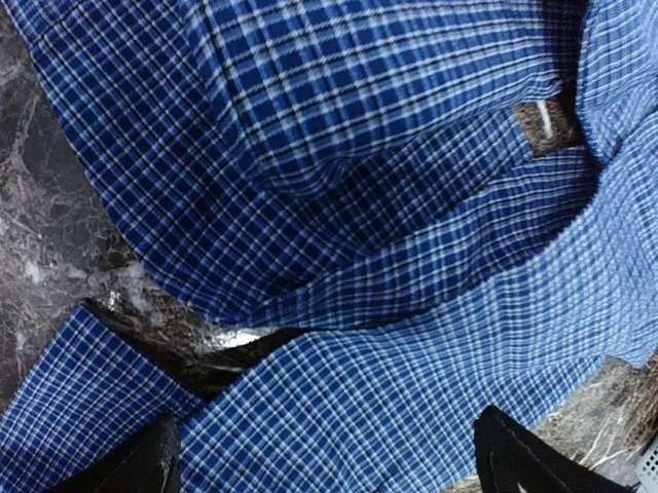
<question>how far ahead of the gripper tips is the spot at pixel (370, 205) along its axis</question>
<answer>about 5.1 cm</answer>
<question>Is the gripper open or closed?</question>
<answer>The gripper is open.</answer>
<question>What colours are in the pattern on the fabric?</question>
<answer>Blue and white</answer>
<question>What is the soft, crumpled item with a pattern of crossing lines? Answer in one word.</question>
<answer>Cloth</answer>
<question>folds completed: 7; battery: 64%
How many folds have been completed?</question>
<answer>7 folds have been completed.</answer>
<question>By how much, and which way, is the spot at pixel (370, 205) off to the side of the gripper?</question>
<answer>right: 1.4 cm</answer>
